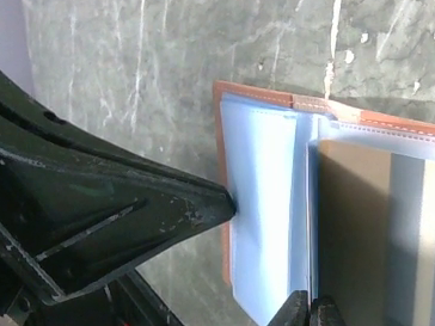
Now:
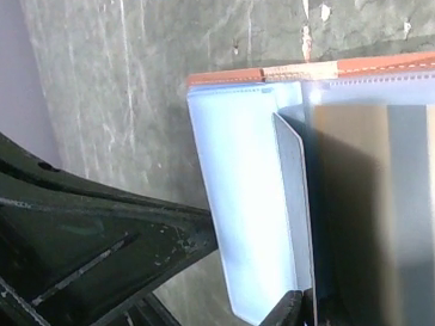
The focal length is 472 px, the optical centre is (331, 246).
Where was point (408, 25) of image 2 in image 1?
[417, 84]
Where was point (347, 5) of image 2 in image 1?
[369, 56]
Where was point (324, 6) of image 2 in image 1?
[349, 52]
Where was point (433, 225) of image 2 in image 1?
[421, 240]
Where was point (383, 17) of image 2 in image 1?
[398, 73]
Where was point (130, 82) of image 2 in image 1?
[141, 68]
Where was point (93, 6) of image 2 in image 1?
out of view
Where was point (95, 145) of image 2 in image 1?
[86, 116]
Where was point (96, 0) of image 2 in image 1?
out of view
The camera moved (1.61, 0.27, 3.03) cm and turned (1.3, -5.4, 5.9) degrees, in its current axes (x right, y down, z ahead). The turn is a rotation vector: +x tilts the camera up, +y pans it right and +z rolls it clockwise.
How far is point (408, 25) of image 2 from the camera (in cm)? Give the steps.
In image 1: (417, 84)
Lens distortion: small
Without the rotation = (417, 84) rotated by (-1.3, 5.4, -5.9) degrees = (446, 82)
Shift in y = 82 - 25 = 57 px
Pixels from centre = 82 - 246 = -164 px
Depth = (focal length * move down - pixels from centre * move ahead) / shift = (472 * 0.27 - (-164) * 3.03) / 57 = (127.44 - (-496.92)) / 57 = 624.36 / 57 = 11.0 cm
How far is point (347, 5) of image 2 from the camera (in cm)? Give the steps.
In image 1: (369, 56)
Lens distortion: small
Without the rotation = (369, 56) rotated by (-1.3, 5.4, -5.9) degrees = (394, 61)
Shift in y = 61 - 5 = 56 px
Pixels from centre = 61 - 246 = -185 px
Depth = (focal length * move down - pixels from centre * move ahead) / shift = (472 * 0.27 - (-185) * 3.03) / 56 = (127.44 - (-560.55)) / 56 = 687.99 / 56 = 12.3 cm
